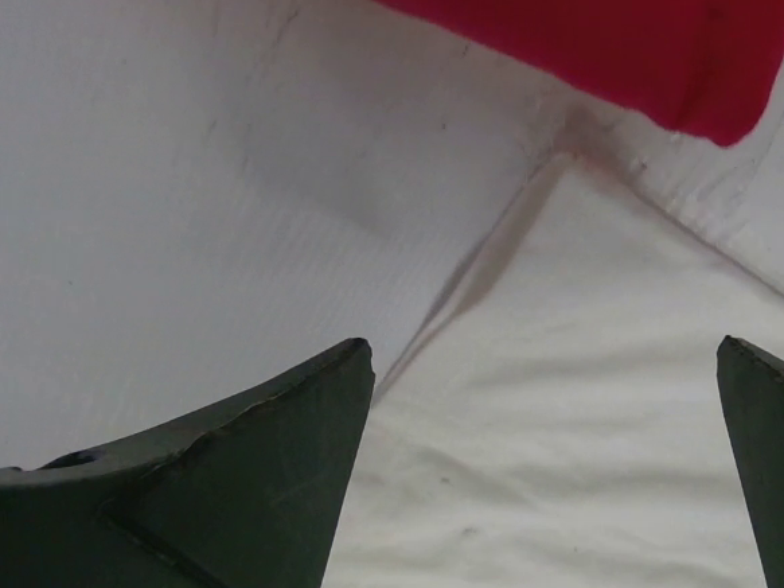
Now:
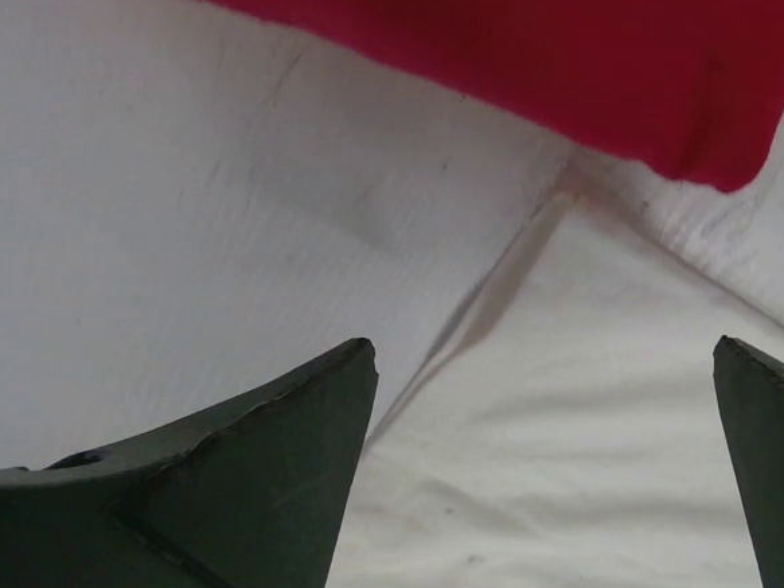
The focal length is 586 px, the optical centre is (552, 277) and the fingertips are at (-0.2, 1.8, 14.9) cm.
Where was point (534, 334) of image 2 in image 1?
[531, 297]
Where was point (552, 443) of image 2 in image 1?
[548, 411]
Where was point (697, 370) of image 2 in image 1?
[693, 338]
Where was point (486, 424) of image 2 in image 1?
[482, 391]
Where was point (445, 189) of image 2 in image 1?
[444, 151]
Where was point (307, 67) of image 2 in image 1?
[302, 29]
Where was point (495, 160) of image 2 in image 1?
[494, 120]
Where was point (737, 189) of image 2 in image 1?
[735, 142]
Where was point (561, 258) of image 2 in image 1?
[559, 218]
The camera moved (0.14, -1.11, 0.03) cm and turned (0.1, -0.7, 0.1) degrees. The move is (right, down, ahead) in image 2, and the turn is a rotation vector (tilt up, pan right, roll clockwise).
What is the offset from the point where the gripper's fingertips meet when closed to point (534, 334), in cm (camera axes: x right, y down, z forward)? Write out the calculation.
Match in image 1: (531, 297)
Lens distortion: small
With the camera's turn undone = (531, 297) rotated by (-0.1, 0.7, -0.1) degrees = (538, 298)
Disparity in y = 298 - 334 = -36 px
Pixels from centre = 298 - 277 = 21 px
Depth = (focal length * move down - pixels from centre * move ahead) / disparity = (586 * (-1.11) - 21 * 0.03) / (-36) = (-650.46 - 0.63) / (-36) = -651.09 / (-36) = 18.1 cm
Right of the camera = (x - centre x) * depth / focal length = (534 - 552) * 18.1 / 586 = -0.6 cm
Down from the camera = (y - centre y) * depth / focal length = (334 - 277) * 18.1 / 586 = 1.8 cm
Offset = (right, down, depth) - fingertips = (-0.6, 1.8, 18.1) - (-0.2, 1.8, 14.9) = (-0.4, 0.0, 3.2) cm
Between the fingers? no
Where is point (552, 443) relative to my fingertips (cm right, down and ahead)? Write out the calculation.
Match in image 1: (548, 411)
Lens distortion: small
With the camera's turn undone = (548, 411) rotated by (-0.1, 0.7, -0.1) degrees = (555, 412)
Disparity in y = 412 - 443 = -31 px
Pixels from centre = 412 - 277 = 135 px
Depth = (focal length * move down - pixels from centre * move ahead) / disparity = (586 * (-1.11) - 135 * 0.03) / (-31) = (-650.46 - 4.05) / (-31) = -654.51 / (-31) = 21.1 cm
Right of the camera = (x - centre x) * depth / focal length = (552 - 552) * 21.1 / 586 = 0.0 cm
Down from the camera = (y - centre y) * depth / focal length = (443 - 277) * 21.1 / 586 = 6.0 cm
Offset = (right, down, depth) - fingertips = (0.0, 6.0, 21.1) - (-0.2, 1.8, 14.9) = (0.2, 4.2, 6.2) cm
Between the fingers? no
